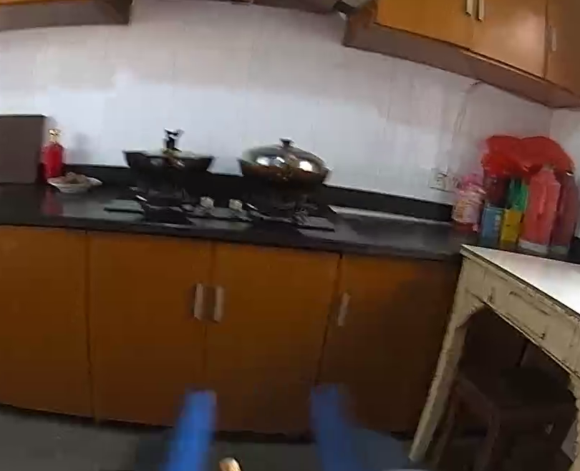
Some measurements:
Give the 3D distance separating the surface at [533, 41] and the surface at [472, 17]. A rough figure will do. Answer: approx 0.3 m
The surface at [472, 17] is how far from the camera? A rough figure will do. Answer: The depth is 1.4 m.
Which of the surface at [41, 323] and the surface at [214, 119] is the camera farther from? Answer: The surface at [214, 119] is farther.
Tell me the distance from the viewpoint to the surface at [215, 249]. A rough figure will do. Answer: 1.3 m.
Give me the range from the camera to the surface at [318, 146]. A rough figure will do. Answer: Estimated at 1.8 m.
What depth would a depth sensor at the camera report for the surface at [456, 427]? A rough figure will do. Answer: That's 1.3 m.
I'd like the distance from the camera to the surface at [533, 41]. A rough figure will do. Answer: I'd say 1.5 m.
